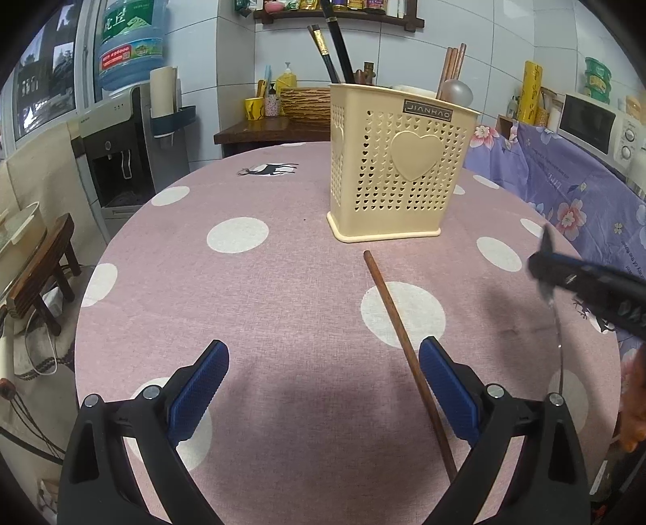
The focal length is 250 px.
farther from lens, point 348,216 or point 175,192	point 175,192
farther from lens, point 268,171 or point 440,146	point 268,171
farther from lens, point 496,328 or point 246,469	point 496,328
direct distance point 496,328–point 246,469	8.5 inches
